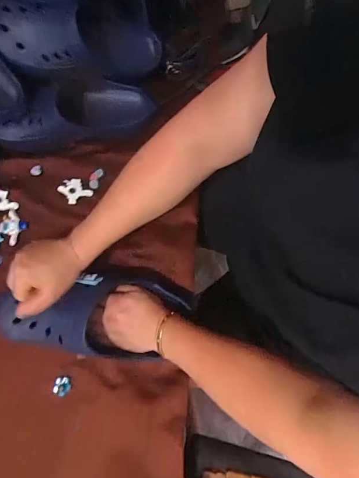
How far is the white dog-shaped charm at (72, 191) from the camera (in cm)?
55.6
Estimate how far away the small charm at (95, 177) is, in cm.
56.1
